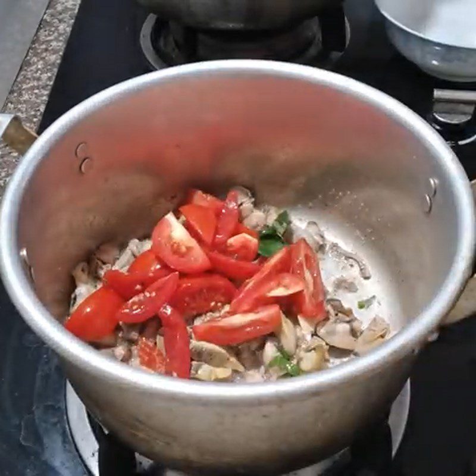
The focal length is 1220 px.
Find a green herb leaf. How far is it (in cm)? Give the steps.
Pixel: (273, 235)
Edges: (262, 255), (287, 211)
Apparent size = sqrt((287 - 262)^2 + (255 - 211)^2) = 51 px
Physical size ≈ 3.1 cm
Distance = focal length * physical size / apparent size = 1220 * 3.1 / 51 = 74.2 cm
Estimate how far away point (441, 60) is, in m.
0.817
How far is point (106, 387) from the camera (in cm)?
56.5
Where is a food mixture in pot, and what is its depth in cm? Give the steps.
Pixel: (221, 296)
Edges: (74, 291), (376, 298)
Apparent size = sqrt((376 - 74)^2 + (298 - 291)^2) = 302 px
Physical size ≈ 17.5 cm
Distance = focal length * physical size / apparent size = 1220 * 17.5 / 302 = 70.7 cm
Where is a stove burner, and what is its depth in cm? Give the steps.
Pixel: (246, 44)
Edges: (140, 44), (347, 38)
Apparent size = sqrt((347 - 140)^2 + (44 - 38)^2) = 207 px
Physical size ≈ 14.7 cm
Distance = focal length * physical size / apparent size = 1220 * 14.7 / 207 = 86.6 cm
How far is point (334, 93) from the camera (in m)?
0.684
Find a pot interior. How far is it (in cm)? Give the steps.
Pixel: (256, 154)
Edges: (39, 163), (453, 190)
Apparent size = sqrt((453 - 39)^2 + (190 - 163)^2) = 415 px
Physical size ≈ 24.1 cm
Distance = focal length * physical size / apparent size = 1220 * 24.1 / 415 = 70.8 cm
